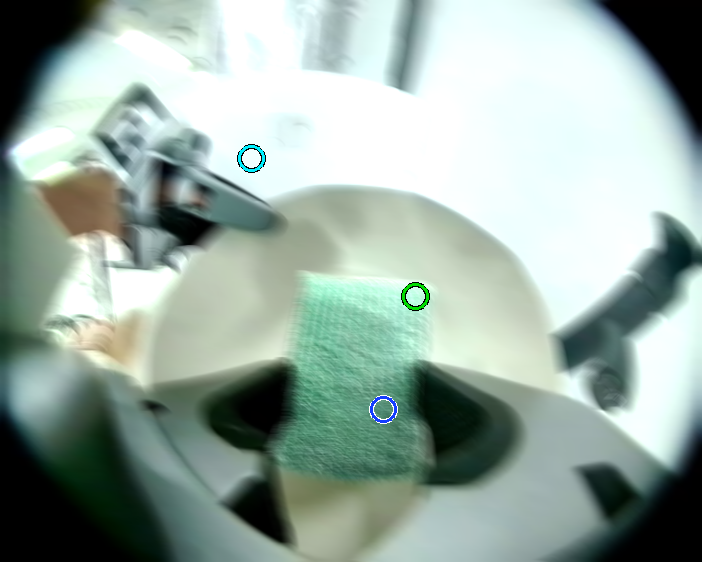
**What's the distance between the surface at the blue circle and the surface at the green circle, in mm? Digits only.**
51

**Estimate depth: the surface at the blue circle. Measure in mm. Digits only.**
54

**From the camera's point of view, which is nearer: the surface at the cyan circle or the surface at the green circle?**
surface at the green circle

